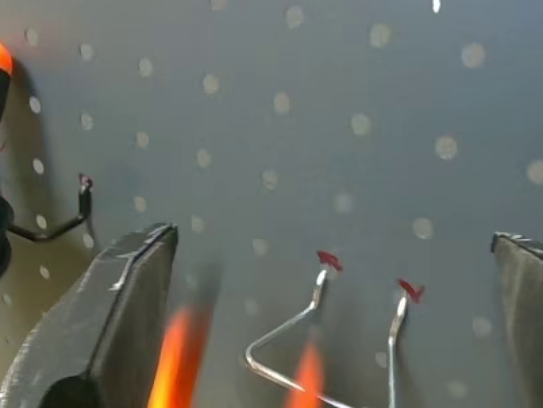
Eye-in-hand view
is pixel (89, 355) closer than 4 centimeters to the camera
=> No.
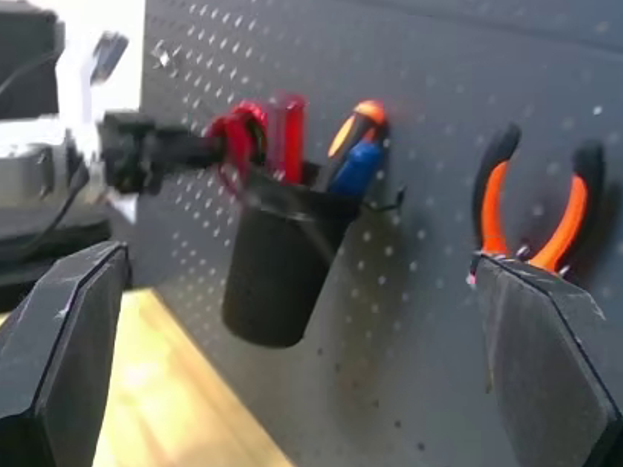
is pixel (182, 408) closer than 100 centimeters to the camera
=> Yes.
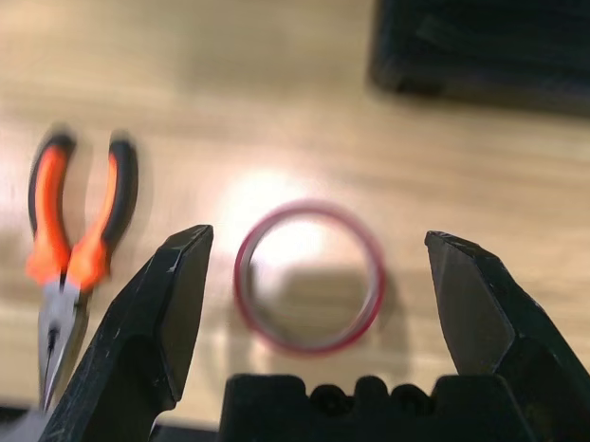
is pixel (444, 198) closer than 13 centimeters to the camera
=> No.
